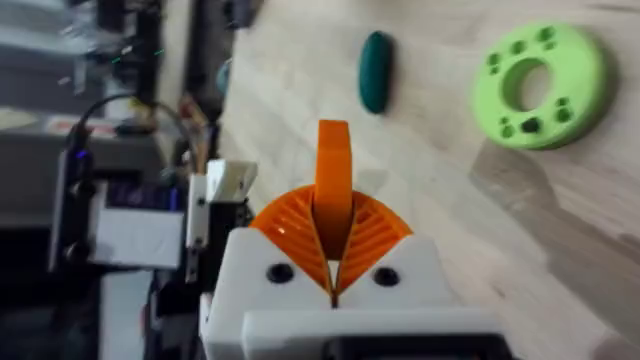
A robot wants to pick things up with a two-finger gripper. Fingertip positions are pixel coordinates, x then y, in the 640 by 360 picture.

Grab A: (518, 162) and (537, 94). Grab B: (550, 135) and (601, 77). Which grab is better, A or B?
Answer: A

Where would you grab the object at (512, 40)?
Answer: [[541, 86], [580, 11]]

